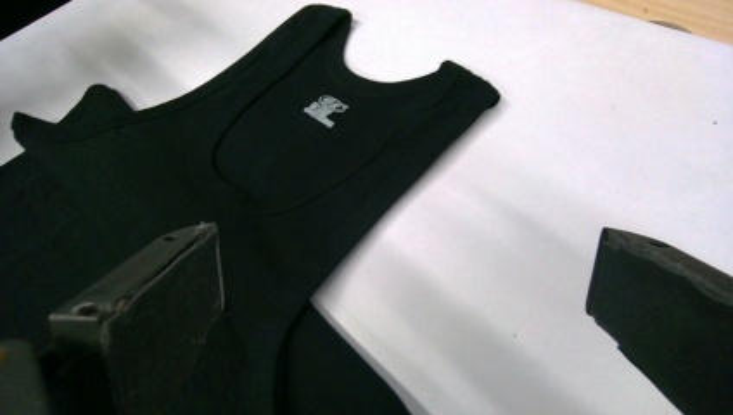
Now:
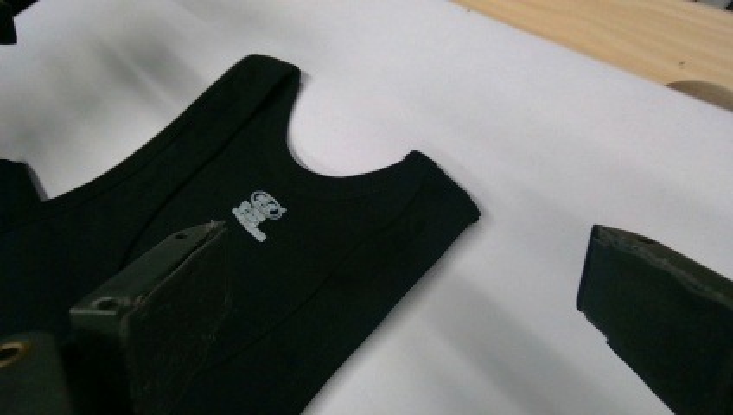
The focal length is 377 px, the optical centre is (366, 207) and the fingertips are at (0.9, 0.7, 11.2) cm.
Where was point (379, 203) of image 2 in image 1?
[422, 95]
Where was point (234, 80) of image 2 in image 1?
[297, 22]
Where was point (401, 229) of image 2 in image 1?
[441, 110]
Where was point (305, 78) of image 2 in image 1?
[355, 23]
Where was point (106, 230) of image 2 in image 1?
[197, 128]
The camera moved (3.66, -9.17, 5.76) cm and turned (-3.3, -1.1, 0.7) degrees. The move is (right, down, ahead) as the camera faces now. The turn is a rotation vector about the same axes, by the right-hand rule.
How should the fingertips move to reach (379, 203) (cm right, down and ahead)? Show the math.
Same point in image 1: (422, 95)
Lens distortion: small
Without the rotation = (422, 95) rotated by (3.3, 1.1, -0.7) degrees = (429, 70)
Disparity in y = 70 - 203 = -133 px
Pixels from centre = 70 - 207 = -137 px
Depth = (focal length * move down - pixels from centre * move ahead) / disparity = (377 * (-9.17) - (-137) * 5.76) / (-133) = (-3457.09 - (-789.12)) / (-133) = -2667.97 / (-133) = 20.1 cm
Right of the camera = (x - centre x) * depth / focal length = (379 - 366) * 20.1 / 377 = 0.7 cm
Down from the camera = (y - centre y) * depth / focal length = (203 - 207) * 20.1 / 377 = -0.2 cm
From the fingertips = (right, down, depth) - fingertips = (0.7, -0.2, 20.1) - (0.9, 0.7, 11.2) = (-0.2, -0.9, 8.9) cm
Between the fingers? no
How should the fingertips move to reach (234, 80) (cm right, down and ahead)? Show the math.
Same point in image 1: (297, 22)
Lens distortion: small
Without the rotation = (297, 22) rotated by (3.3, 1.1, -0.7) degrees = (300, -4)
Disparity in y = -4 - 80 = -84 px
Pixels from centre = -4 - 207 = -211 px
Depth = (focal length * move down - pixels from centre * move ahead) / disparity = (377 * (-9.17) - (-211) * 5.76) / (-84) = (-3457.09 - (-1215.36)) / (-84) = -2241.73 / (-84) = 26.7 cm
Right of the camera = (x - centre x) * depth / focal length = (234 - 366) * 26.7 / 377 = -9.3 cm
Down from the camera = (y - centre y) * depth / focal length = (80 - 207) * 26.7 / 377 = -9.0 cm
From the fingertips = (right, down, depth) - fingertips = (-9.3, -9.0, 26.7) - (0.9, 0.7, 11.2) = (-10.2, -9.7, 15.5) cm
Between the fingers? no
